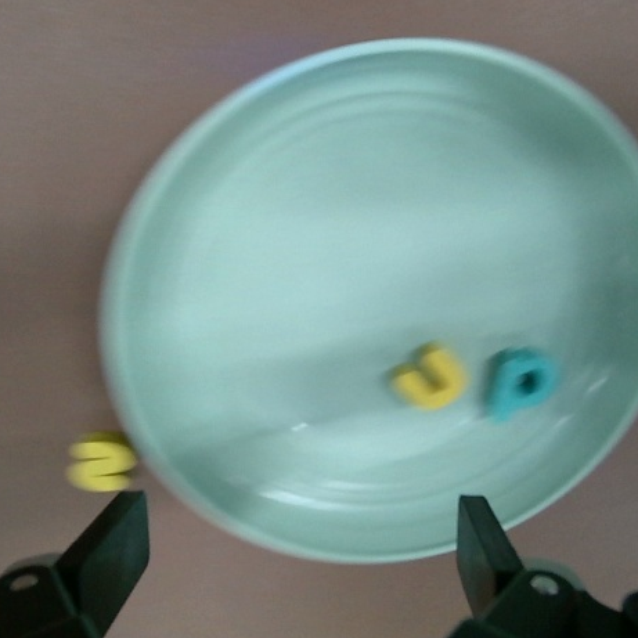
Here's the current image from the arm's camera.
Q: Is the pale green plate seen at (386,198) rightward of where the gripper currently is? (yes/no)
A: yes
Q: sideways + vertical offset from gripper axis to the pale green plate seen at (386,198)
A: 1.1 in right; 3.8 in up
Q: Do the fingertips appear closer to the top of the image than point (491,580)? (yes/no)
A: yes
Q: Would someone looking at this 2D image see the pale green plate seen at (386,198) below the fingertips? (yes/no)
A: no
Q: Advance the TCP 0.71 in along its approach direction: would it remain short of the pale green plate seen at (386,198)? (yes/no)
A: yes
